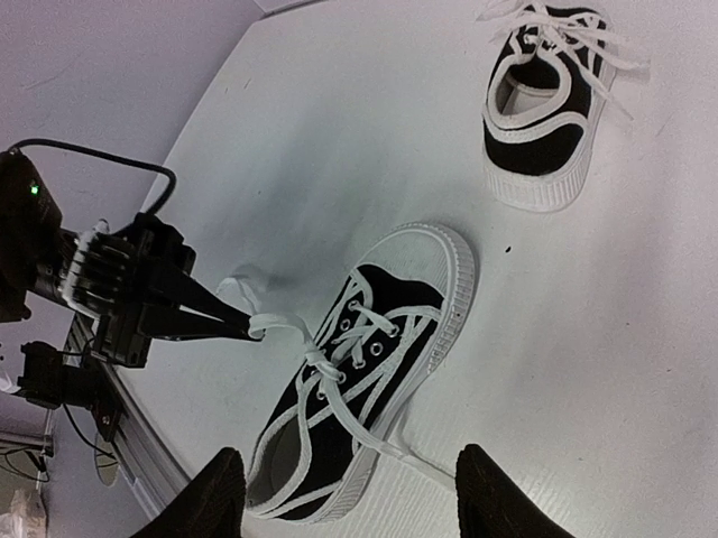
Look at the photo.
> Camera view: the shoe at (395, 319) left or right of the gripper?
Right
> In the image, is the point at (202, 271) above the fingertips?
Yes
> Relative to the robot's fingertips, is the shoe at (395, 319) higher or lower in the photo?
Higher
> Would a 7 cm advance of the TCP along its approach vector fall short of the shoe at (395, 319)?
Yes
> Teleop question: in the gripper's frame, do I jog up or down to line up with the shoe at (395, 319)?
Down
